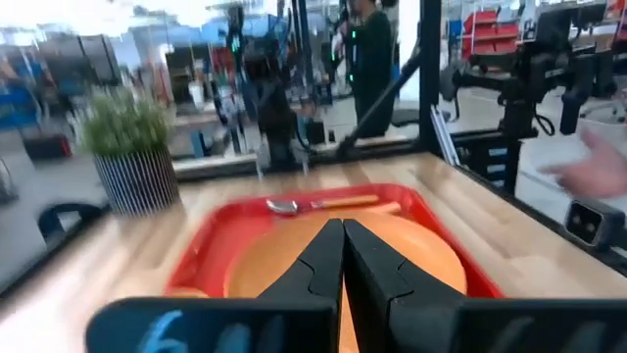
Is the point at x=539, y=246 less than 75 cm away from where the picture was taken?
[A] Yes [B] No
[A] Yes
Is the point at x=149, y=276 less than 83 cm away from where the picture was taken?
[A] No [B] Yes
[B] Yes
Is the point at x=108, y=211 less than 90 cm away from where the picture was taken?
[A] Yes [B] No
[A] Yes
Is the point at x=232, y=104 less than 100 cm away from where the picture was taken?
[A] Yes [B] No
[A] Yes
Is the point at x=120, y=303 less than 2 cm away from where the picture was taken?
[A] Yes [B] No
[B] No
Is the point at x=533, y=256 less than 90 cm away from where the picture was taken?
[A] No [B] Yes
[B] Yes
